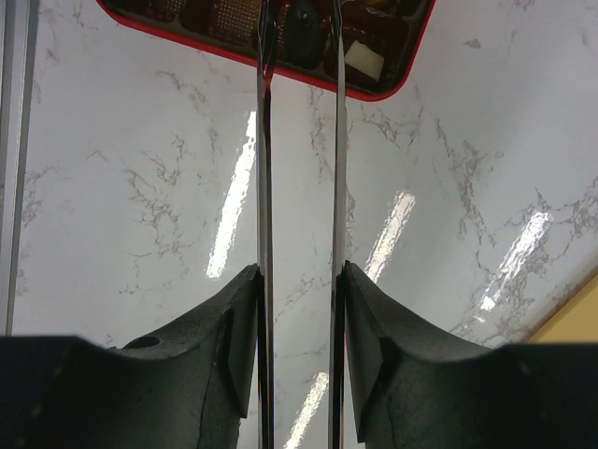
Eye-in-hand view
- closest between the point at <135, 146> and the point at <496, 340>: point at <135, 146>
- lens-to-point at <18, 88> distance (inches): 10.6
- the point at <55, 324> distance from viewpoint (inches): 13.4
